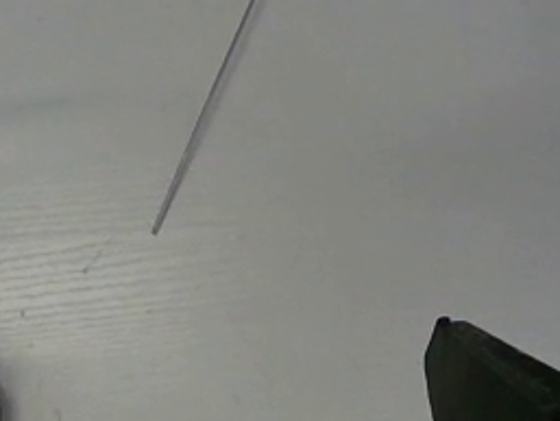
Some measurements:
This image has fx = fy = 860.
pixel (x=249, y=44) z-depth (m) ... 0.43
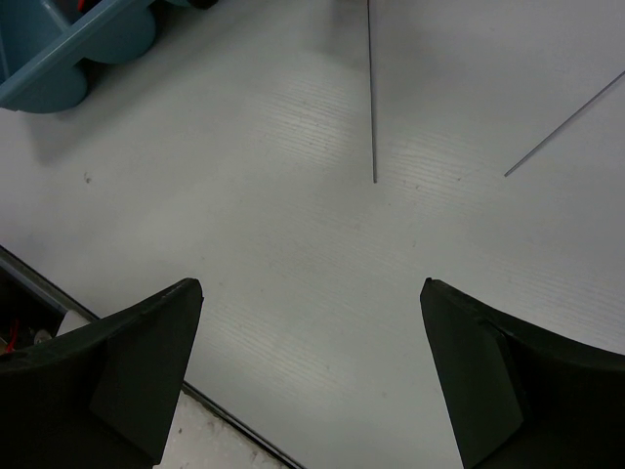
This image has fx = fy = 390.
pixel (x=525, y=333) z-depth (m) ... 0.09
